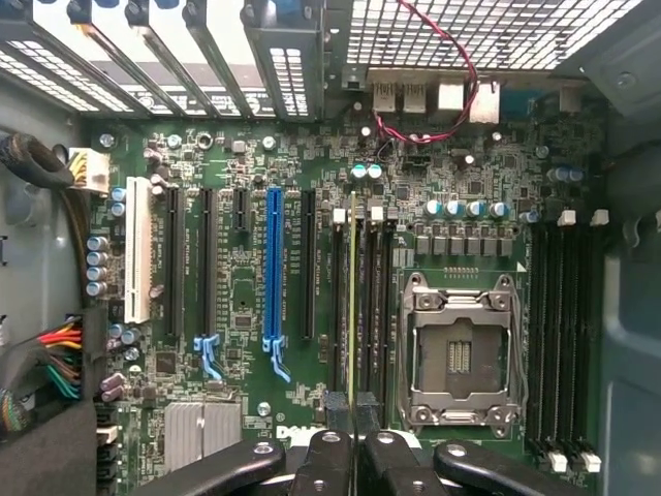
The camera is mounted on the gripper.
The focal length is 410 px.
Next, the distance between the spot at pixel (90, 26) and the mobo at (248, 300). (in centimeters) No need to be exact. Don't use digits.

sixteen centimetres

Of the spot at pixel (90, 26) and the mobo at (248, 300), which is a longer way from the camera?

the mobo at (248, 300)

Give me the direct distance from the spot at pixel (44, 244) to the spot at pixel (279, 384). (in centimeters) No need to be exact. Don't use digits.

sixteen centimetres

the camera and the spot at pixel (34, 375) less than 50 centimetres apart?

yes

Is the separation between the spot at pixel (279, 384) and the camera under 20 centimetres?

no

